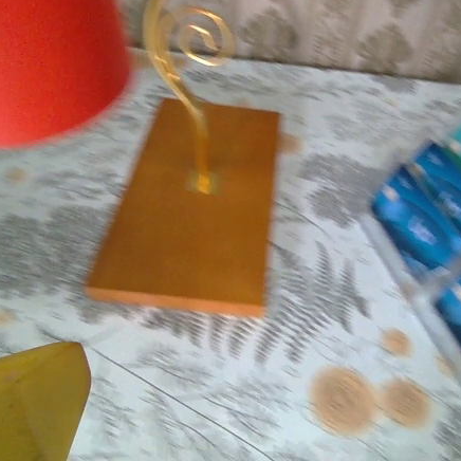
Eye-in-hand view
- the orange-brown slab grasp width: 0.12 m
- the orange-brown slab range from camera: 0.31 m
